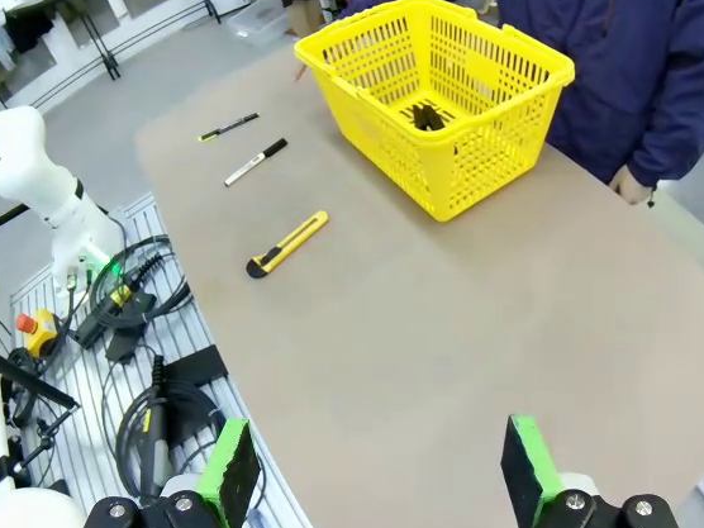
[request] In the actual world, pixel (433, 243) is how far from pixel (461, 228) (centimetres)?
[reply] 4.4 cm.
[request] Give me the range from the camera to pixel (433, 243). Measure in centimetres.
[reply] 62.3 cm.
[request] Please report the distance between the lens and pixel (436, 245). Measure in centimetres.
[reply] 61.9 cm.
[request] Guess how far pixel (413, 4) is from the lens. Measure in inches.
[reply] 25.8 in.
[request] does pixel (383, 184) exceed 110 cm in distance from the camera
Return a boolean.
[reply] False
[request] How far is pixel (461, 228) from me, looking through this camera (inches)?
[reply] 24.4 in.
